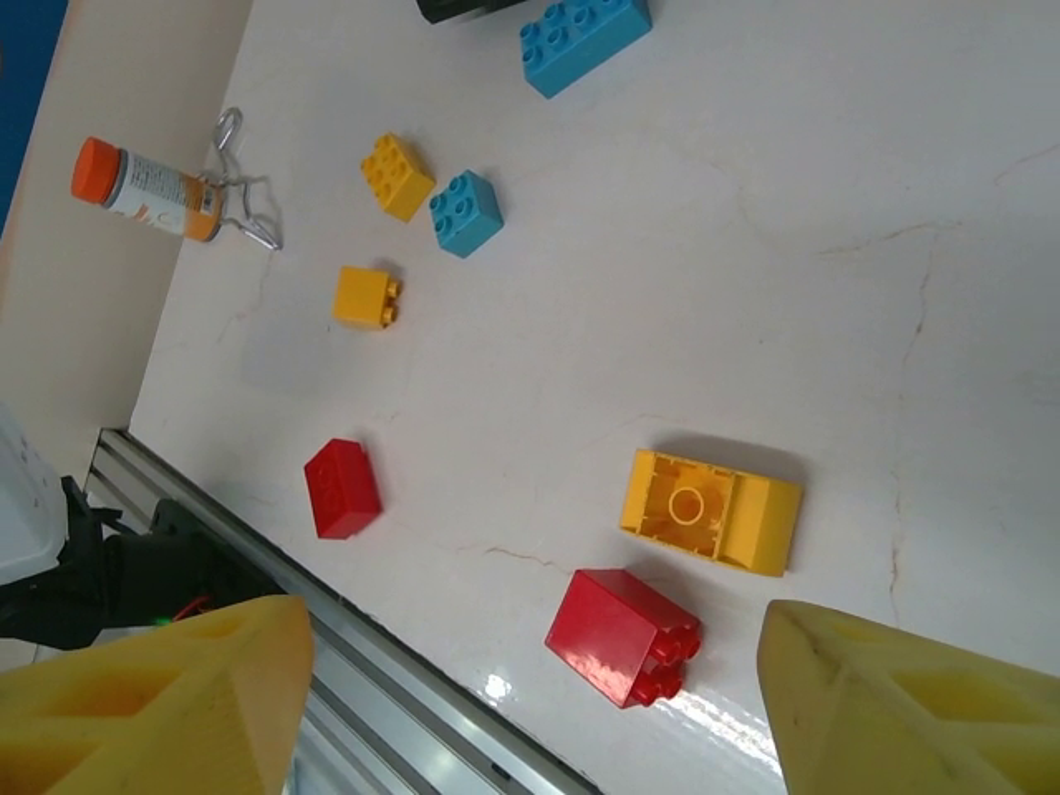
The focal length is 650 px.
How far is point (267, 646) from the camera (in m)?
0.081
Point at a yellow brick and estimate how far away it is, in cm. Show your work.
Location: (713, 512)
Edges: (626, 494), (793, 532)
Span in pixels = sqrt((793 - 626)^2 + (532 - 494)^2) = 171 px
Actual span: about 5.9 cm
Depth = focal length * actual span / span in pixels = 650 * 5.9 / 171 = 22.4 cm
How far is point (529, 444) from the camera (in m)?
0.305
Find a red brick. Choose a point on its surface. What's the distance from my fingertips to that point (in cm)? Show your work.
Where the fingertips would meet: pixel (536, 630), depth: about 9.4 cm
Red brick: pixel (625, 633), depth: about 22.0 cm
Forward = object depth - fingertip depth = 22.0 - 9.4 = 12.6 cm
Right of the fingertips: about 3.2 cm
Down from the fingertips: about 4.6 cm
Total distance = sqrt(forward^2 + right^2 + down^2) = sqrt(12.6^2 + 3.2^2 + 4.6^2) = 13.8 cm
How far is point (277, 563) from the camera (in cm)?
42.7
